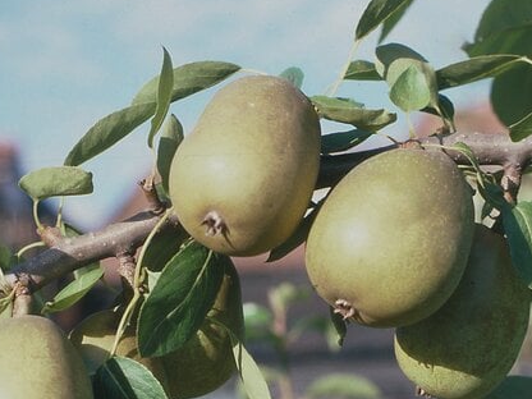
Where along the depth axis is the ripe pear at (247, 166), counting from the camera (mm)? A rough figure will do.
770 mm
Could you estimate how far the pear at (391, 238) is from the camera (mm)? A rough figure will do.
771 mm
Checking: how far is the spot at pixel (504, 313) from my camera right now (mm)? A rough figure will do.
819 mm
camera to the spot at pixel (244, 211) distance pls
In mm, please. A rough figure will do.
770 mm
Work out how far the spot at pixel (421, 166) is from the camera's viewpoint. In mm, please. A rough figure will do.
792 mm
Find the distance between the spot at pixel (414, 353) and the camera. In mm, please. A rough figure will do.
830 mm
